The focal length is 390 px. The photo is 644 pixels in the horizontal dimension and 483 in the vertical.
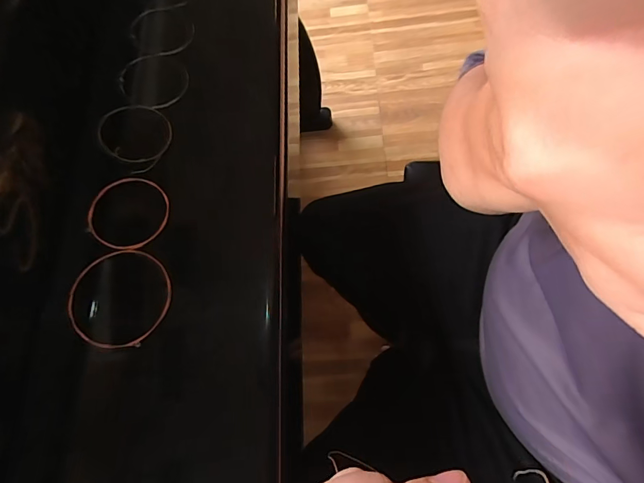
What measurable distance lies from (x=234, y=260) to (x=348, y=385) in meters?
0.47

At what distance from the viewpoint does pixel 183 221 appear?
3.387 feet

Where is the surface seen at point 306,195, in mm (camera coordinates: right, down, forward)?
(-48, -145, 1214)

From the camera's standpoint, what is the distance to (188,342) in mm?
1115

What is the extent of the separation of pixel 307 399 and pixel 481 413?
67.7 cm

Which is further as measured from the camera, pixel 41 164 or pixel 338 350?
pixel 338 350

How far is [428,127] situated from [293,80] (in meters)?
0.51

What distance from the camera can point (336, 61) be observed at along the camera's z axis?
1391mm

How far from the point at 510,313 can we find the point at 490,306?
0.111ft

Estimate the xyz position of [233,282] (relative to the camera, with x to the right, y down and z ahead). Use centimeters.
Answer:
(-25.4, 11.8, 111.1)

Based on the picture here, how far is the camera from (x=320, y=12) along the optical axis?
57.28 inches

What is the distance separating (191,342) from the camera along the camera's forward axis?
111.8 cm

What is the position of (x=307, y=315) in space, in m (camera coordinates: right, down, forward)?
(-0.040, 0.208, 1.078)

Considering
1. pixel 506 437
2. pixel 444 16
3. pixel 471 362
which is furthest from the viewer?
pixel 444 16

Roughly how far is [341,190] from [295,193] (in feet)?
0.47

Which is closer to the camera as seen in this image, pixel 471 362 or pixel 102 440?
pixel 471 362

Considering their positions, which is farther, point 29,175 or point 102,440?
point 102,440

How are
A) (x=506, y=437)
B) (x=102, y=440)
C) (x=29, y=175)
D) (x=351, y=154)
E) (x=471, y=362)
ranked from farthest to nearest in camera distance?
(x=351, y=154) > (x=102, y=440) > (x=471, y=362) > (x=506, y=437) > (x=29, y=175)

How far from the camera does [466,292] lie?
46.0 centimetres

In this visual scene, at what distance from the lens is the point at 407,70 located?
135.0 cm

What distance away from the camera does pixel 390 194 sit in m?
0.56

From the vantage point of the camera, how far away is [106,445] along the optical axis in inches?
39.87

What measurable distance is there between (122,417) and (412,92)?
4.372ft
